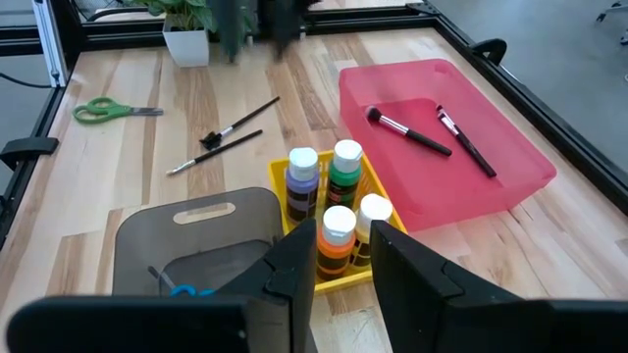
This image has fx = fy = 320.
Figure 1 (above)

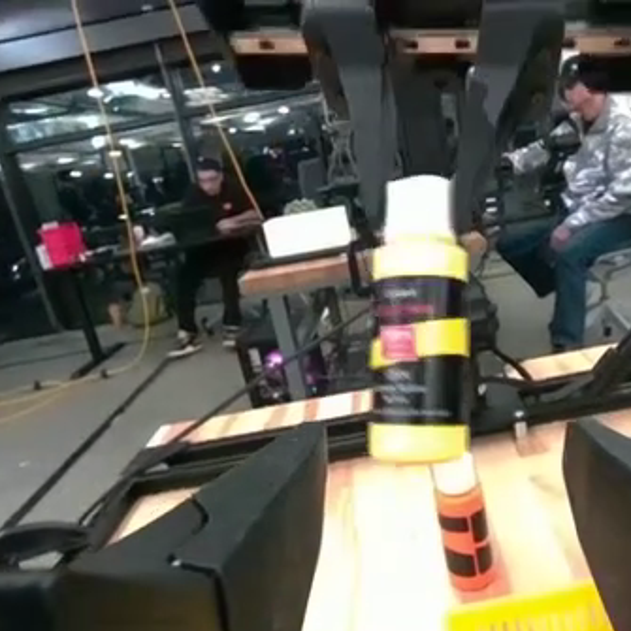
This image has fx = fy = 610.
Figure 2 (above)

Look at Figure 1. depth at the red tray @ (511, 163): 41 cm
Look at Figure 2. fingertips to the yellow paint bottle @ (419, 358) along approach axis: 9 cm
